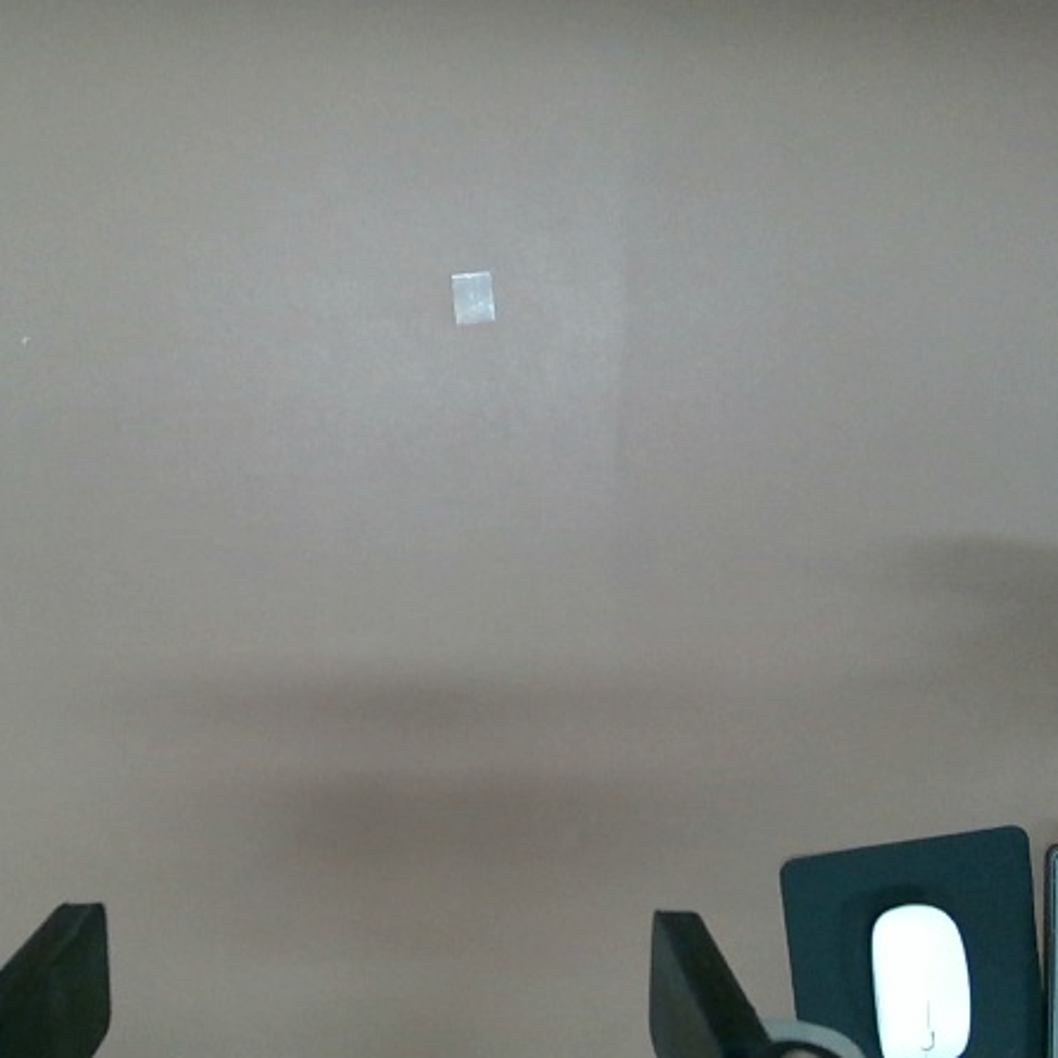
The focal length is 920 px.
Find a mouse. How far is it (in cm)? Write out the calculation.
Position in the image: (921, 980)
Endpoints: (873, 989), (968, 982)
Size in the image = √((968 - 873)² + (989 - 982)²) = 95 px
Physical size ≈ 5.9 cm
Distance from the camera = focal length × physical size / size in the image = 920 × 5.9 / 95 = 57.1 cm
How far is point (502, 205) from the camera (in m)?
0.552
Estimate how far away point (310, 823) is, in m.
0.605
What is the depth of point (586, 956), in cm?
61.3
